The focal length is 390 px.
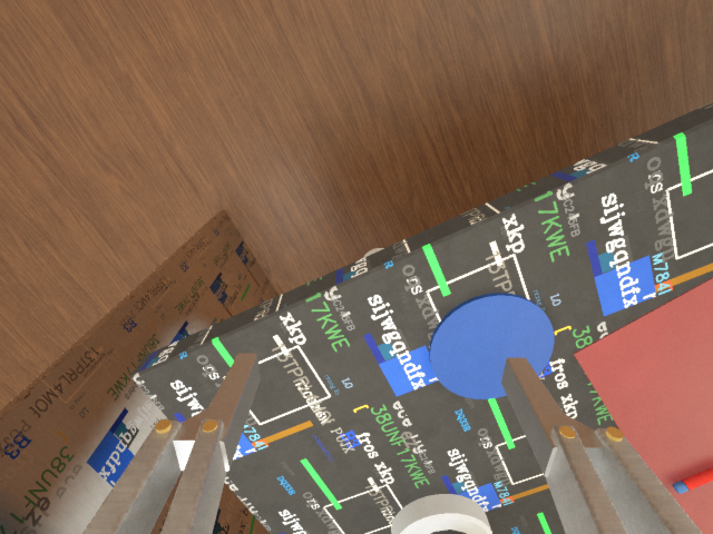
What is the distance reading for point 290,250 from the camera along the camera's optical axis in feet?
3.009

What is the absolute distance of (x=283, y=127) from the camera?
80.9cm

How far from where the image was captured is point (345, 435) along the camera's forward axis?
0.316 metres

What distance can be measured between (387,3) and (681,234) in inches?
26.99

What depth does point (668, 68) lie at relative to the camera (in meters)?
0.790

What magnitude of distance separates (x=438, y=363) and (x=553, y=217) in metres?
0.127

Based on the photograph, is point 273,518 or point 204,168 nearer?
point 273,518

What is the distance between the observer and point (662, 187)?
0.798 feet

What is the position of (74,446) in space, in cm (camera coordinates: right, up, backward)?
(-24.8, -15.8, -34.3)

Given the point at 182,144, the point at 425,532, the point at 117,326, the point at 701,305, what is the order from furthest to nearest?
the point at 182,144, the point at 117,326, the point at 425,532, the point at 701,305

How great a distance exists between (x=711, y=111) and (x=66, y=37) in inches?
38.13

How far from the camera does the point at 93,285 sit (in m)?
0.934

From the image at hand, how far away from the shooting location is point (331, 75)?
2.537ft

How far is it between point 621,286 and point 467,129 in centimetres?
63.3

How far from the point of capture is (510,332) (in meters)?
0.277

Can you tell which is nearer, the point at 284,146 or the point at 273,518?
the point at 273,518

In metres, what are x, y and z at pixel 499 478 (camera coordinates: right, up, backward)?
(0.126, -0.186, -0.342)
